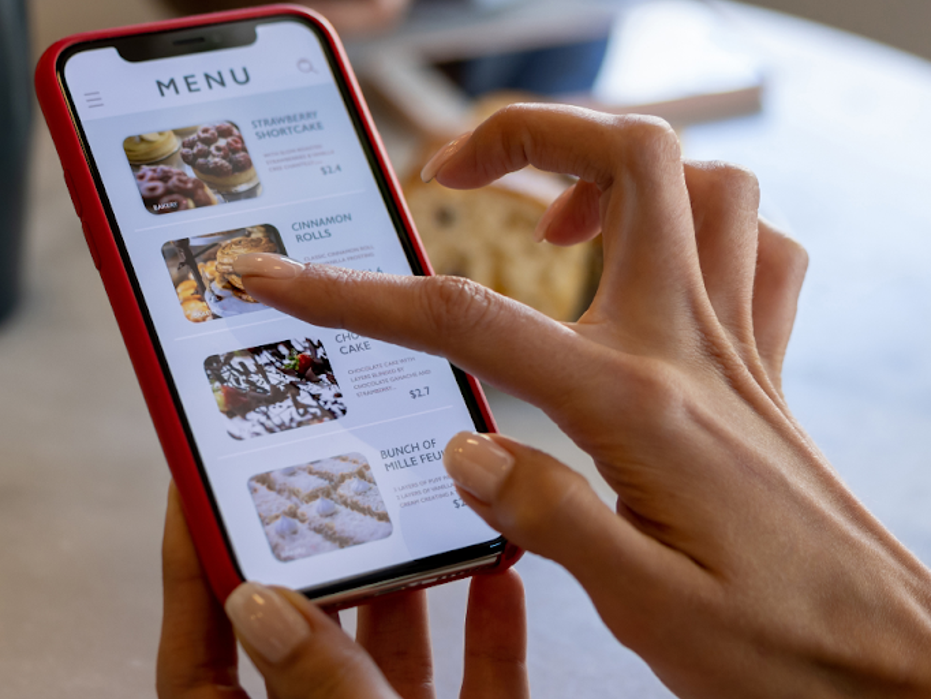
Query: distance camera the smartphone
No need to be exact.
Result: 43 cm.
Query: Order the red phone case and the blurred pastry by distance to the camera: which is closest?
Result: The red phone case.
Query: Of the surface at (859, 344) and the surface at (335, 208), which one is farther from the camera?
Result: The surface at (859, 344).
